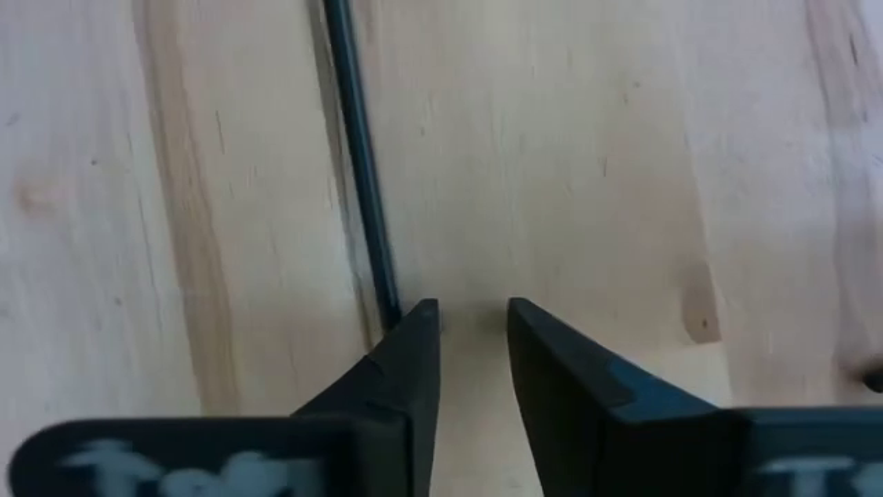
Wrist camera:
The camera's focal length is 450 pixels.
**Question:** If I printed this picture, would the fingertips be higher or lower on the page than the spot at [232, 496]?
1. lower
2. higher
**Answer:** 2

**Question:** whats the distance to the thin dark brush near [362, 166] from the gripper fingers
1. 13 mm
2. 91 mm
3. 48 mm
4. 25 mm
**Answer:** 3

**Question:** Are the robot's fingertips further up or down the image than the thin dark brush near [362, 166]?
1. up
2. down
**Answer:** 2

